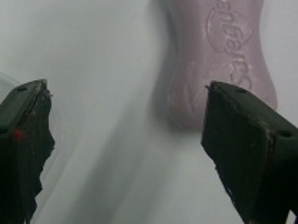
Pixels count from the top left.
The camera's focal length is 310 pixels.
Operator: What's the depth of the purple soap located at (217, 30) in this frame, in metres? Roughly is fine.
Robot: Along the camera's viewing axis, the purple soap located at (217, 30) is 0.15 m out.
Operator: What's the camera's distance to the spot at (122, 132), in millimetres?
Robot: The spot at (122, 132) sits 169 mm from the camera.
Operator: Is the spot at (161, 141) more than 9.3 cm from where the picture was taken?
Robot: yes
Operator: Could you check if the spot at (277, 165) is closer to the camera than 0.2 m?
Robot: yes
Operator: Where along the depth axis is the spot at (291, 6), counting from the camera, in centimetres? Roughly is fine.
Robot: The spot at (291, 6) lies at roughly 19 cm from the camera.
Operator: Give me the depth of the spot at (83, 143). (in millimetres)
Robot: The spot at (83, 143) lies at roughly 167 mm from the camera.
